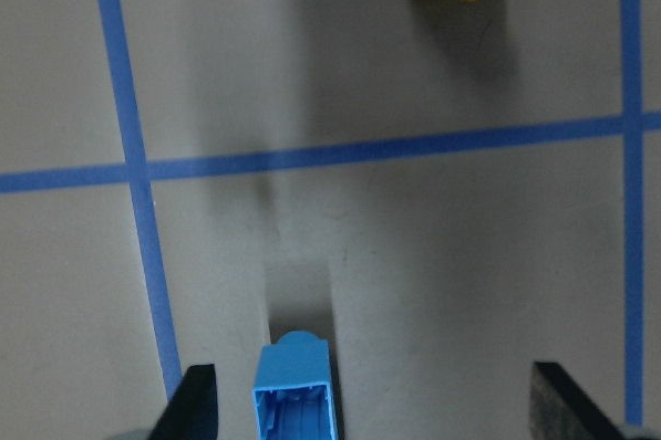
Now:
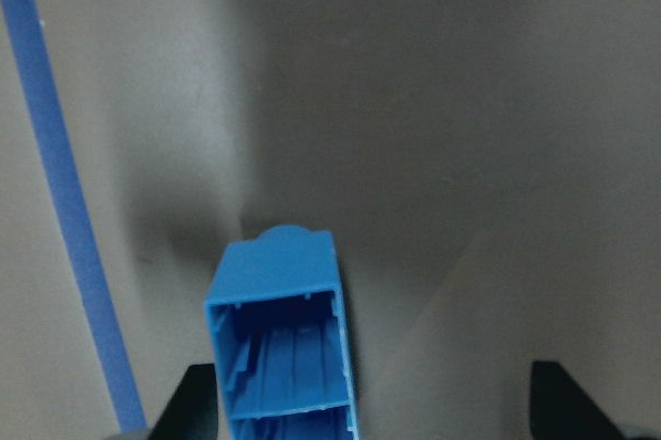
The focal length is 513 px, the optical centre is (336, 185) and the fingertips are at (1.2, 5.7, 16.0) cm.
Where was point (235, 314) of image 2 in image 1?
[268, 395]
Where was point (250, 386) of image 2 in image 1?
[275, 438]
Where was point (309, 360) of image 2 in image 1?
[310, 423]
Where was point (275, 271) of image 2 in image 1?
[290, 367]
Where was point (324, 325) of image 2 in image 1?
[321, 401]
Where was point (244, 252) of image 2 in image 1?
[272, 353]
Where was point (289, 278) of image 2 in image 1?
[298, 372]
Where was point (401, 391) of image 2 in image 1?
out of view
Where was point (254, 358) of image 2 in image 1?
[277, 420]
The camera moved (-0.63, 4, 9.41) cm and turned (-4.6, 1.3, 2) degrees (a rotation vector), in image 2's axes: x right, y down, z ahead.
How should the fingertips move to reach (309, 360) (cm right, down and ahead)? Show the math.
Match in image 1: (310, 423)
Lens distortion: small
Corrected for the turn = (310, 423) rotated by (4.6, -1.3, -2) degrees = (307, 376)
Shift in y = 376 - 360 = 16 px
Pixels from centre = 376 - 185 = 191 px
Depth = (focal length · move down - pixels from centre · move ahead) / shift = (513 · 4 - 191 · 9.41) / 16 = (2052 - 1797.31) / 16 = 254.69 / 16 = 15.9 cm
Right of the camera = (x - centre x) · depth / focal length = (309 - 336) · 15.9 / 513 = -0.8 cm
Down from the camera = (y - centre y) · depth / focal length = (360 - 185) · 15.9 / 513 = 5.4 cm
Offset = (right, down, depth) - fingertips = (-0.8, 5.4, 15.9) - (1.2, 5.7, 16.0) = (-2.0, -0.3, -0.1) cm
Between the fingers? maybe
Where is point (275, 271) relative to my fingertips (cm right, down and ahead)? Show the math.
Match in image 1: (290, 367)
Lens distortion: small
Corrected for the turn = (290, 367) rotated by (4.6, -1.3, -2) degrees = (285, 324)
Shift in y = 324 - 271 = 53 px
Pixels from centre = 324 - 185 = 139 px
Depth = (focal length · move down - pixels from centre · move ahead) / shift = (513 · 4 - 139 · 9.41) / 53 = (2052 - 1307.99) / 53 = 744.01 / 53 = 14.0 cm
Right of the camera = (x - centre x) · depth / focal length = (275 - 336) · 14.0 / 513 = -1.7 cm
Down from the camera = (y - centre y) · depth / focal length = (271 - 185) · 14.0 / 513 = 2.3 cm
Offset = (right, down, depth) - fingertips = (-1.7, 2.3, 14.0) - (1.2, 5.7, 16.0) = (-2.9, -3.4, -2.0) cm
Between the fingers? no
